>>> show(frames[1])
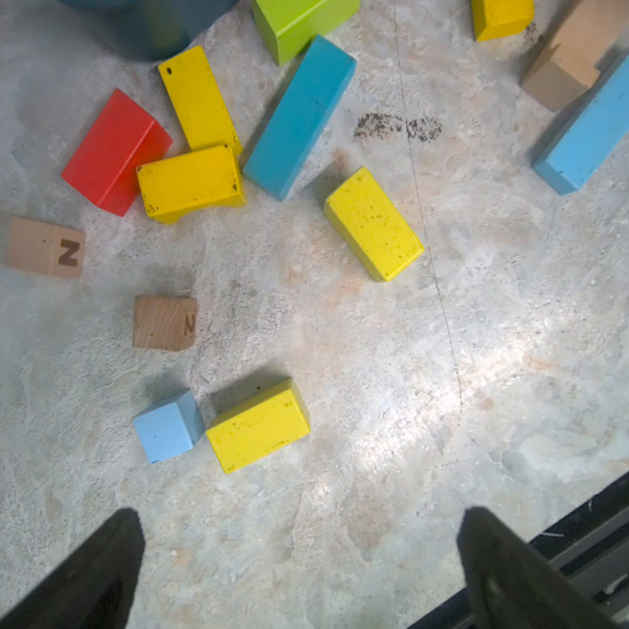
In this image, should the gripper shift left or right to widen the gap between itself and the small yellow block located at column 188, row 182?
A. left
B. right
B.
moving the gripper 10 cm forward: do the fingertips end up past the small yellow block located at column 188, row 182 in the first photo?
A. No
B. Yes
A.
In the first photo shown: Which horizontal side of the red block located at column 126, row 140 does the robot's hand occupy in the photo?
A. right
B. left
A.
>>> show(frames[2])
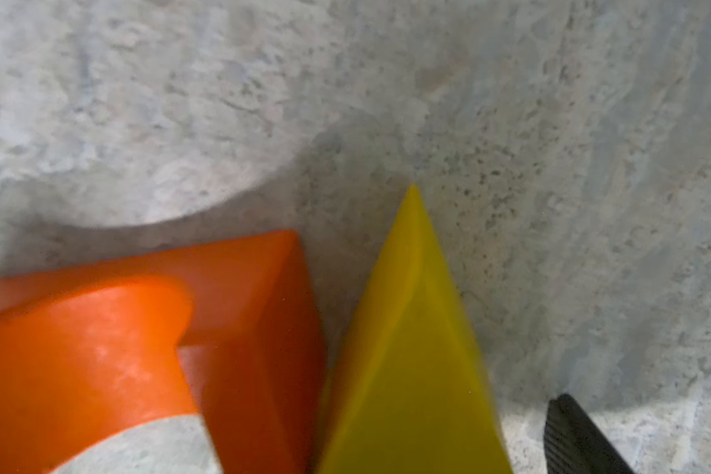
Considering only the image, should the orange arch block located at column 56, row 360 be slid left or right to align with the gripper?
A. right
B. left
A.
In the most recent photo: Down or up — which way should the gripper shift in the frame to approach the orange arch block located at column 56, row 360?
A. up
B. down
A.
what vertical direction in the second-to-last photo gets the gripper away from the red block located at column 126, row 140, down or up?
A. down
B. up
A.
